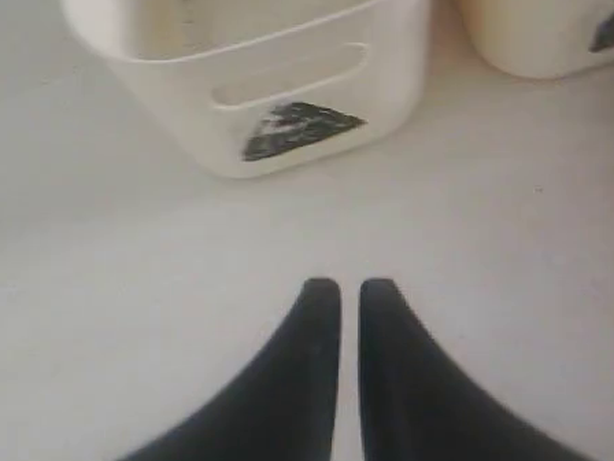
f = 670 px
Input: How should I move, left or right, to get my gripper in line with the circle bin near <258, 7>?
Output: left
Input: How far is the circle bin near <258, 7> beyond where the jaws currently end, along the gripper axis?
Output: 16.1 in
